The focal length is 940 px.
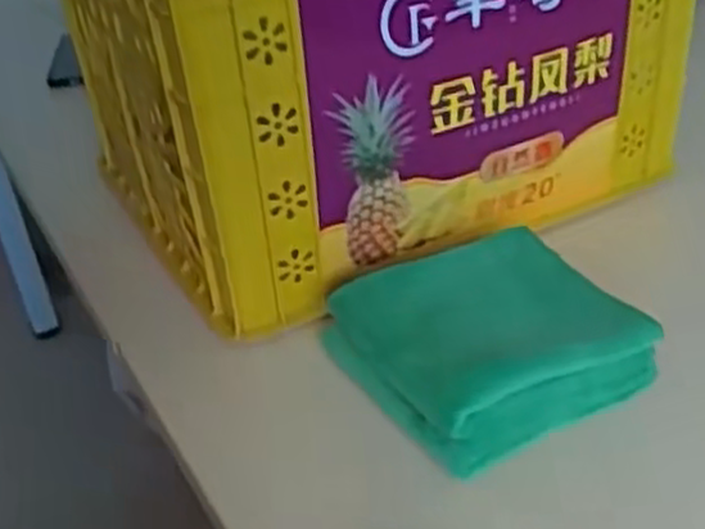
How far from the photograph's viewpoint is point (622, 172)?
870mm

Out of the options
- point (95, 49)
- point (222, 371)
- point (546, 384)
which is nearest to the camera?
point (546, 384)

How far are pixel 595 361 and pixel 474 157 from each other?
0.22 meters

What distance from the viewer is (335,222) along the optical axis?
713 mm

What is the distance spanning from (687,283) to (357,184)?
0.31m

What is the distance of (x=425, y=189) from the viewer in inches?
29.11

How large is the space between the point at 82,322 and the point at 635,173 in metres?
1.66

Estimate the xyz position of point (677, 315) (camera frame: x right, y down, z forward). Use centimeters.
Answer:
(27.6, 4.3, 79.2)

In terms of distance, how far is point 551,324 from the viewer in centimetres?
63.0

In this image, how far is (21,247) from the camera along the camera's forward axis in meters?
2.11

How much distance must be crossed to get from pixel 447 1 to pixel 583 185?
257mm

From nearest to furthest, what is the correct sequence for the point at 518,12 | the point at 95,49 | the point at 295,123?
the point at 295,123 → the point at 518,12 → the point at 95,49

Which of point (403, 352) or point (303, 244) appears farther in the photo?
point (303, 244)

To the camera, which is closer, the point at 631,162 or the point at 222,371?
the point at 631,162

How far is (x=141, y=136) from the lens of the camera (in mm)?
795

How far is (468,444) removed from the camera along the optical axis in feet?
1.88

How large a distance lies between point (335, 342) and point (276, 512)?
136.1cm

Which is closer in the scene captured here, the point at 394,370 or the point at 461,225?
the point at 394,370

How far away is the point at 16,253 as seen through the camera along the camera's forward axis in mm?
2159

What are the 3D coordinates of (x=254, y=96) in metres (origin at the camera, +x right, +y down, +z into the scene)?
(-0.066, -0.113, 0.633)

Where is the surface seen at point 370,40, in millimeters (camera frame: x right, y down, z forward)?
(13, -162, 676)

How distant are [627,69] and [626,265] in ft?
0.56

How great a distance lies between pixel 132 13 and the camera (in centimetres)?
66.8
